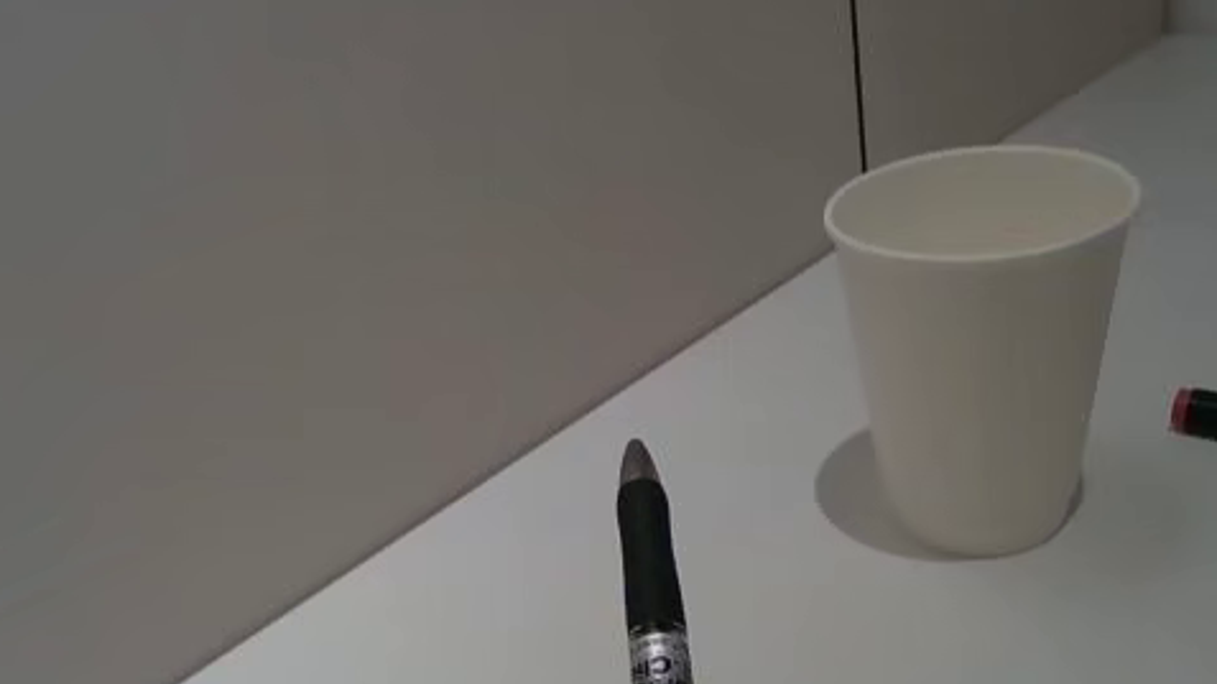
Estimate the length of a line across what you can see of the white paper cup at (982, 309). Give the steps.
Physical span: about 12.8 cm
Edges: (982, 146), (982, 555)
Span in pixels = 555 - 146 = 409 px
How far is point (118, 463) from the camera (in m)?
0.312
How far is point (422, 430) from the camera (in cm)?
39.2
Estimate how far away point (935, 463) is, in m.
0.304
